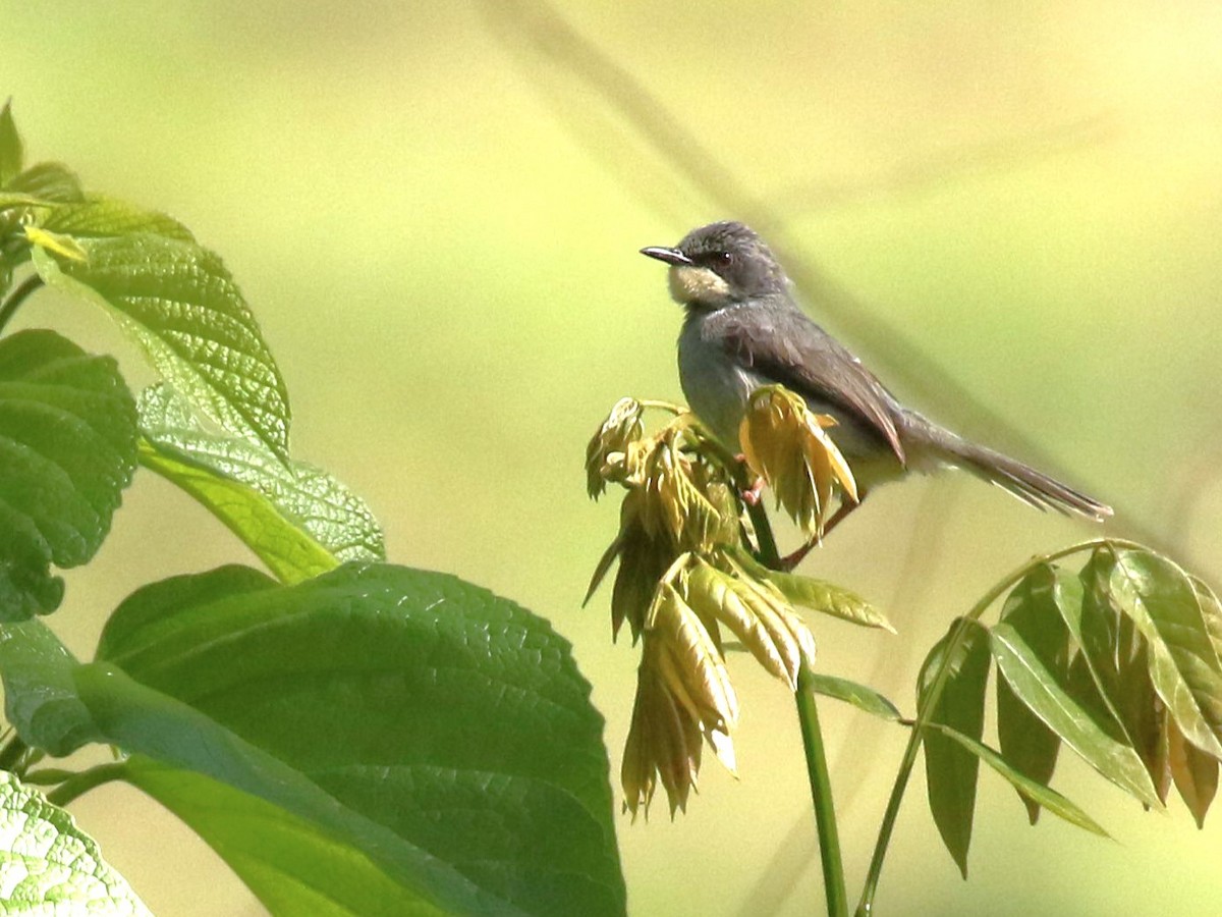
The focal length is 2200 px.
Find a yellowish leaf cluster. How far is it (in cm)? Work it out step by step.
Pixel: (703, 582)
Endpoints: (684, 806), (710, 435)
Size in the image = √((710 − 684)² + (806 − 435)²) = 372 px
Real size ≈ 8.8 cm
Depth = focal length × real size ÷ size in the image = 2200 × 8.8 ÷ 372 = 52.0 cm
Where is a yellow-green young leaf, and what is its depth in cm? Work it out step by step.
Pixel: (960, 717)
Endpoints: (960, 617), (963, 876)
Size in the image = √((963 − 960)² + (876 − 617)²) = 259 px
Real size ≈ 6.5 cm
Depth = focal length × real size ÷ size in the image = 2200 × 6.5 ÷ 259 = 55.2 cm
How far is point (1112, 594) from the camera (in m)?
0.538
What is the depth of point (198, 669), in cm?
53.5
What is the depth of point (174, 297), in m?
0.541
